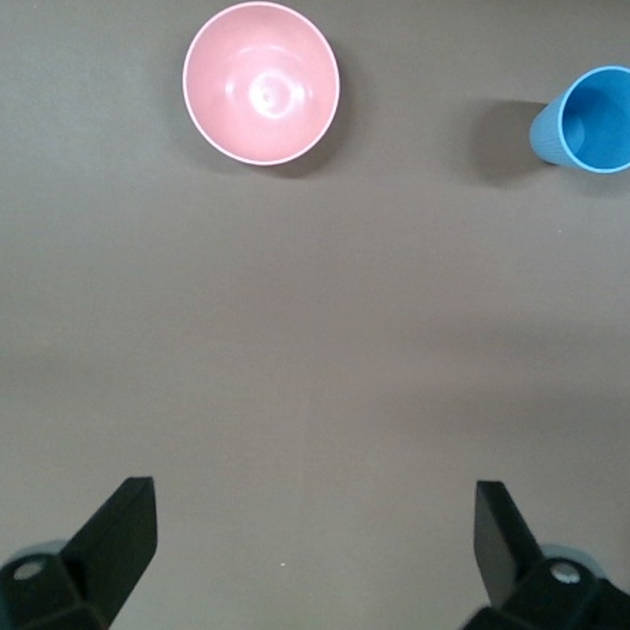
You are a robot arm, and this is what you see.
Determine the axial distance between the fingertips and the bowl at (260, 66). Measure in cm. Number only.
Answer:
36.9
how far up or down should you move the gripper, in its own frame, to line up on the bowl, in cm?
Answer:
up 23.0
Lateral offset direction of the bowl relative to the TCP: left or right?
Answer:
left
